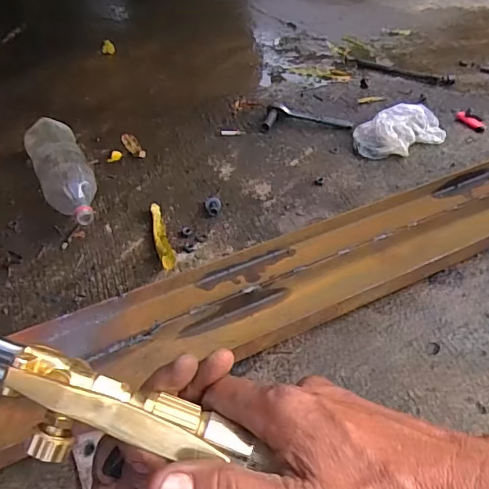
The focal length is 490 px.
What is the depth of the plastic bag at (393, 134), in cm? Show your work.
Endpoints: (353, 149), (437, 117)
True size ≈ 18.4 cm
Size in pixels = sqrt((437 - 353)^2 + (149 - 117)^2) = 90 px
Distance = focal length * true size / size in pixels = 490 * 18.4 / 90 = 100.2 cm
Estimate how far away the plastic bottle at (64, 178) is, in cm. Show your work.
Endpoints: (40, 118), (86, 225)
True size ≈ 21.1 cm
Size in pixels = sqrt((86 - 40)^2 + (225 - 118)^2) = 116 px
Distance = focal length * true size / size in pixels = 490 * 21.1 / 116 = 89.1 cm
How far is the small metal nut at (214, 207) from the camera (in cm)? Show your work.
Endpoints: (213, 196), (213, 216)
True size ≈ 3.7 cm
Size in pixels = 216 - 196 = 20 px
Distance = focal length * true size / size in pixels = 490 * 3.7 / 20 = 90.7 cm
